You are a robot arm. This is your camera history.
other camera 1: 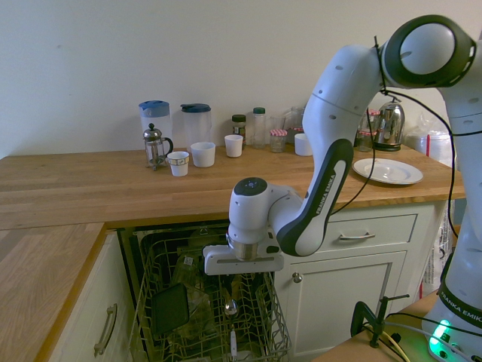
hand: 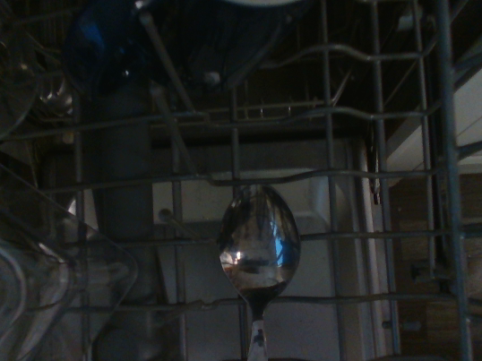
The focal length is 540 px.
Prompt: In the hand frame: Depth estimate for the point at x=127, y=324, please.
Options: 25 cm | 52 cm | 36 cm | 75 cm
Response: 25 cm

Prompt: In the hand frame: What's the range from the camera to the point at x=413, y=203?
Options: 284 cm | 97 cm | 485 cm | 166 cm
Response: 97 cm

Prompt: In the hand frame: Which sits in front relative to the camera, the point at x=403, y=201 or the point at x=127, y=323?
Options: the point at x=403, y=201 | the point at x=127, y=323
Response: the point at x=127, y=323

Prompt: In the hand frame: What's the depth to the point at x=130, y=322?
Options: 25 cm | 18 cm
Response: 25 cm

